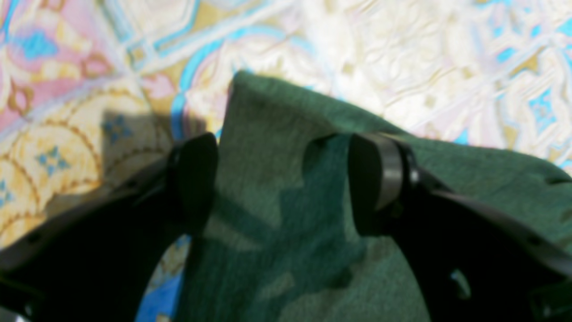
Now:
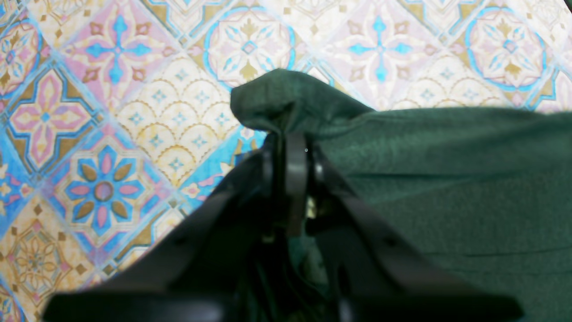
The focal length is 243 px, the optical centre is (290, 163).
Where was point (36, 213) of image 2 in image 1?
out of view
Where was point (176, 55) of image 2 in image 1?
[116, 77]
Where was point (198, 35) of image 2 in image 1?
[174, 50]
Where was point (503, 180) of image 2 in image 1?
out of view
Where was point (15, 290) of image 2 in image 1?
out of view
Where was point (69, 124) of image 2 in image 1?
out of view
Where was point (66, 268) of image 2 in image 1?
out of view
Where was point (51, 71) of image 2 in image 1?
out of view
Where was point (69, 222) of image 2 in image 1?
out of view
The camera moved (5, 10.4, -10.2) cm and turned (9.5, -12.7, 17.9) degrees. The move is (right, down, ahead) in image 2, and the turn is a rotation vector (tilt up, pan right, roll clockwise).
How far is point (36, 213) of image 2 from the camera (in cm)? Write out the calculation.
Same point in image 1: out of view, so can't triangulate
Depth ≈ 21.8 cm
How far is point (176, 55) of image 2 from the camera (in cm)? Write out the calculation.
Same point in image 1: (116, 77)
Lens distortion: small
Without the rotation = (116, 77) rotated by (-9.5, 12.7, -17.9) degrees = (181, 168)
Disparity in y = 168 − 55 = 113 px
Pixels from centre = 168 − 163 = 5 px
Depth = (focal length × move down − pixels from centre × move ahead) ÷ disparity = (243 × 10.4 − 5 × (-10.2)) ÷ 113 = (2527.2 − (-51)) ÷ 113 = 2578.2 ÷ 113 = 22.8 cm
